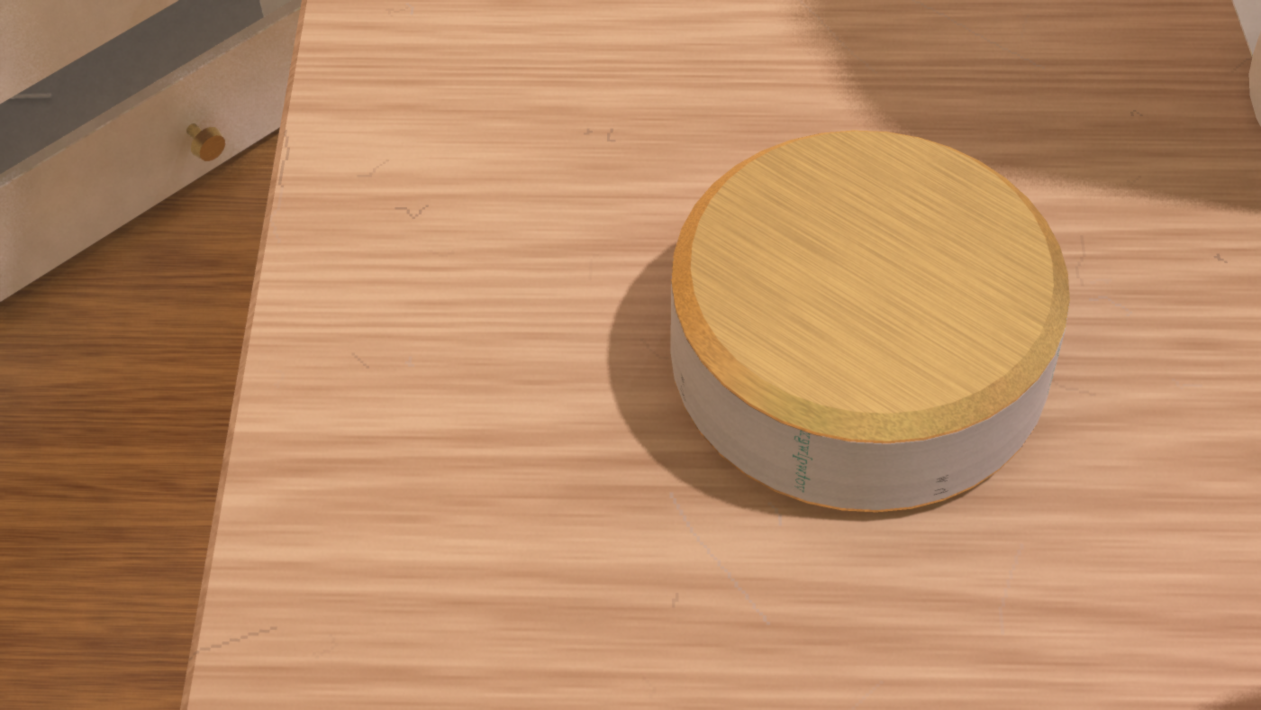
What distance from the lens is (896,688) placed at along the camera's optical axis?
16.15 inches

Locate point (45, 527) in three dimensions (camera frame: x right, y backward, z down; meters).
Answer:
(-0.417, -1.444, 0.123)

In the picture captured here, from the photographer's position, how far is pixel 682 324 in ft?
1.40

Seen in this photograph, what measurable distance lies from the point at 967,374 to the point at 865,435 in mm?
25

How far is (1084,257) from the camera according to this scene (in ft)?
1.56

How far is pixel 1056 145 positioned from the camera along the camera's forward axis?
0.50 meters

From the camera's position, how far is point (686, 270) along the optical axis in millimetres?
432

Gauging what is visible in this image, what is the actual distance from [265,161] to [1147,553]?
1302 millimetres

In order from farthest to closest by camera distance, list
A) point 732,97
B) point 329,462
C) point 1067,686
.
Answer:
point 732,97 → point 329,462 → point 1067,686

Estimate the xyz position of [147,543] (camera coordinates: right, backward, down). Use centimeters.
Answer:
(-34.2, -143.5, 13.4)

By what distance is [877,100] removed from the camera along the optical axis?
0.51 m

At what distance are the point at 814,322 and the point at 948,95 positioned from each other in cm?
11.2

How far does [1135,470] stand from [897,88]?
12.3cm

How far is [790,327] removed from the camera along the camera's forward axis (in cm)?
42.1

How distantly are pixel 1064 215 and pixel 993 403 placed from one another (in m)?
0.09

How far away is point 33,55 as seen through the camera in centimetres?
131.9

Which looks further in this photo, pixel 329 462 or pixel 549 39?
pixel 549 39

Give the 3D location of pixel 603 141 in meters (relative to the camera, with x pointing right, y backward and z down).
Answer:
(-0.007, -0.500, -0.053)

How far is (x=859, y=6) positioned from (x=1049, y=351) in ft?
0.47

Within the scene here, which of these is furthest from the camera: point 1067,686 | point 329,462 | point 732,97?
point 732,97

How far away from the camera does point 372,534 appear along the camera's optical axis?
1.422 feet

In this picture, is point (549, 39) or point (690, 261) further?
point (549, 39)

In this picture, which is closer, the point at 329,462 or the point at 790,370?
the point at 790,370
